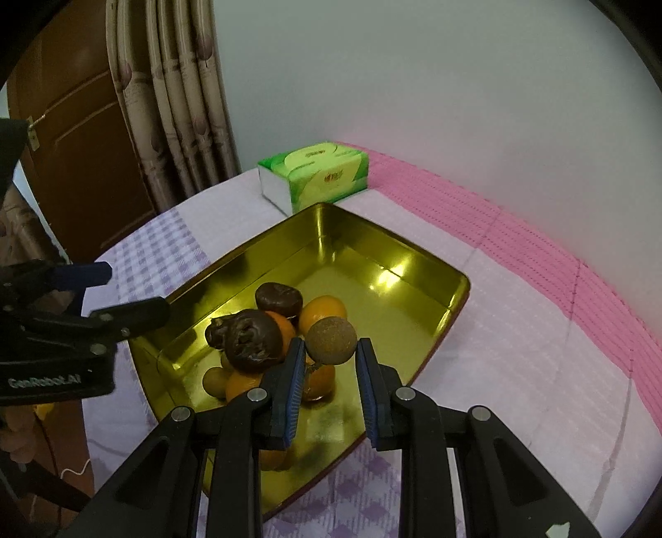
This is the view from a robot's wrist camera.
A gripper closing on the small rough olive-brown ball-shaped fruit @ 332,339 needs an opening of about 2.4 centimeters.
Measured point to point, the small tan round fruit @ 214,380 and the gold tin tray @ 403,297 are 17.9 centimeters apart.
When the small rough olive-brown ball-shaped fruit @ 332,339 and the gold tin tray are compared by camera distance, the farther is the gold tin tray.
